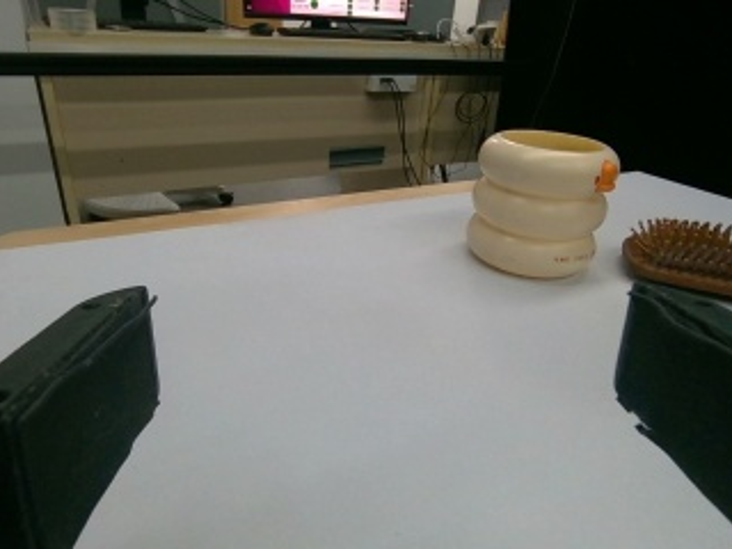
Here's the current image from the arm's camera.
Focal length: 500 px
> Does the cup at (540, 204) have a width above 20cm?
No
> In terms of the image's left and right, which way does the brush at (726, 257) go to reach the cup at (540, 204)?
left
